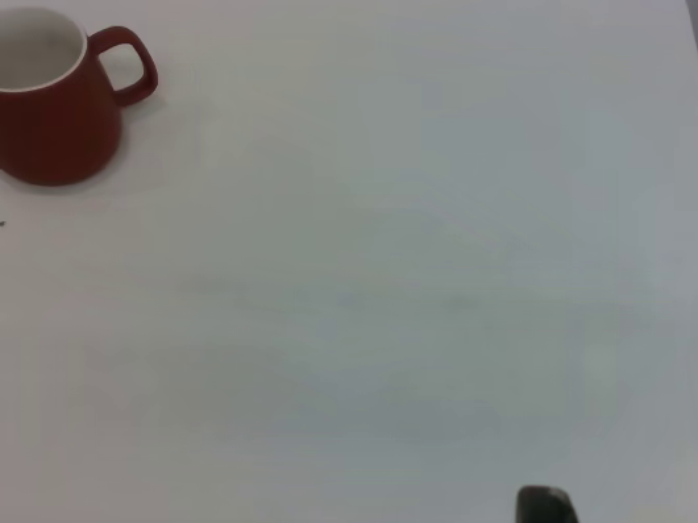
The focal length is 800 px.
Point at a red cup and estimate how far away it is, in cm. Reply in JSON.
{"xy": [59, 102], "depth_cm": 49.6}
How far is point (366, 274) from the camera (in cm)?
54.9
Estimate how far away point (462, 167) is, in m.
0.60
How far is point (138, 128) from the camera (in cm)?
59.4
